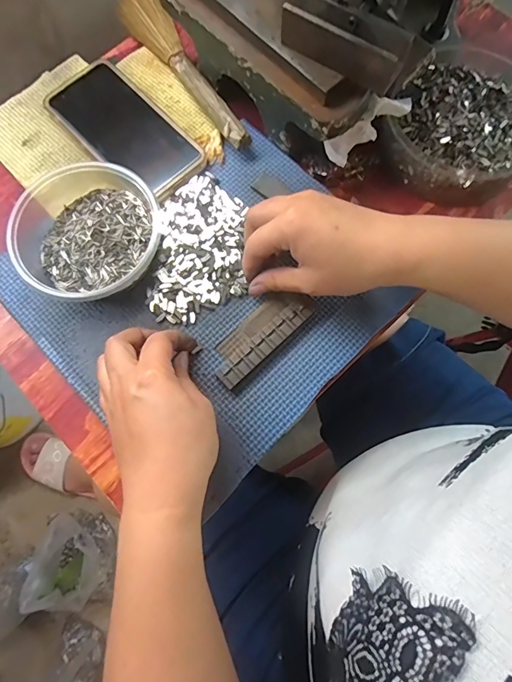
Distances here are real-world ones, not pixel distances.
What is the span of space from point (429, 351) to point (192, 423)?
329mm

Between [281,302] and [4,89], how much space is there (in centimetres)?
49.8

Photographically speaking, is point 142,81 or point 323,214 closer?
point 323,214

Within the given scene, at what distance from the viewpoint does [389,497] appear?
12.45 inches

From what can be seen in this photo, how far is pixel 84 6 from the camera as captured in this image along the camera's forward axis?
1.695 ft

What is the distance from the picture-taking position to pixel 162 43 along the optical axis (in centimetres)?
40.8

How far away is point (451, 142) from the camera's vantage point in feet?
1.17

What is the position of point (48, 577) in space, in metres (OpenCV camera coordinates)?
(-0.416, 0.474, 0.830)

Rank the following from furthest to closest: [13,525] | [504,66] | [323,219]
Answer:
[13,525], [504,66], [323,219]

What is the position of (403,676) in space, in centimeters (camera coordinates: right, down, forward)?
(6.0, 13.6, 16.8)

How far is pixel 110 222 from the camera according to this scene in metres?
0.34

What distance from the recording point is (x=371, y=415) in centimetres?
50.0

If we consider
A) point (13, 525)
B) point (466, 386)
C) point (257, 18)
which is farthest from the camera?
point (13, 525)

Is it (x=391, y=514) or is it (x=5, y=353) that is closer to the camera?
(x=391, y=514)

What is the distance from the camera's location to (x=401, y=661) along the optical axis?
17.2cm

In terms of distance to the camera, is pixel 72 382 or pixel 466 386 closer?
pixel 72 382

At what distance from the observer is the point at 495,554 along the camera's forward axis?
0.19m

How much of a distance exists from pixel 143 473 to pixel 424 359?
1.118 feet

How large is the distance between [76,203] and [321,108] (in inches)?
8.42

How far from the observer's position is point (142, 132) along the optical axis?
1.242 feet

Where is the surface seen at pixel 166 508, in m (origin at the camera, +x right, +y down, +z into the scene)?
(-0.052, 0.097, 0.240)

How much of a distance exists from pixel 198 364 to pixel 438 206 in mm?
259

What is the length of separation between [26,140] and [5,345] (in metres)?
0.20
